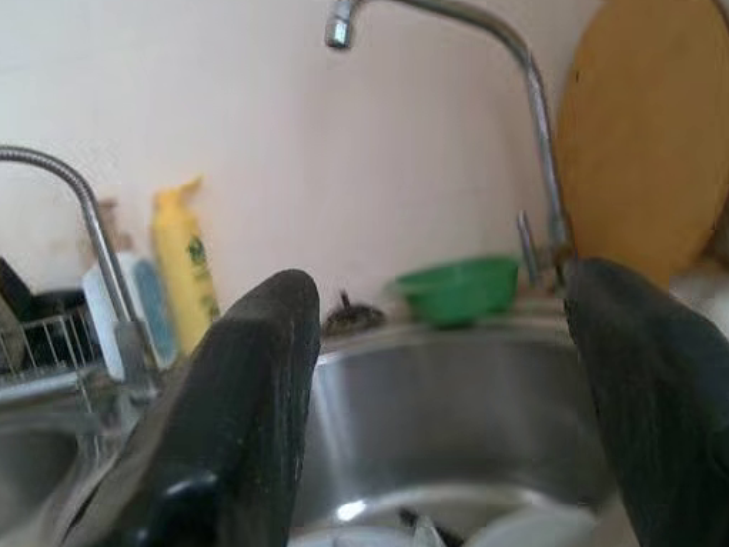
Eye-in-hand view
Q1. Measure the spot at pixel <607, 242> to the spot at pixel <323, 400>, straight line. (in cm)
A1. My estimate is 30.8 cm.

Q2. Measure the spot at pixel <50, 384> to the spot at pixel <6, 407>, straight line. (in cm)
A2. My estimate is 4.5 cm.

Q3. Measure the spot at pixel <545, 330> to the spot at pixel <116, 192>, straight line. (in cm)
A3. My estimate is 45.8 cm.

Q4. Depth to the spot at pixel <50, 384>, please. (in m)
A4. 0.582 m or so.

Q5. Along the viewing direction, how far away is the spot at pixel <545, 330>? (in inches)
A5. I'd estimate 19.4 in.

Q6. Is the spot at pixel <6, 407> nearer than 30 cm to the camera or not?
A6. No.

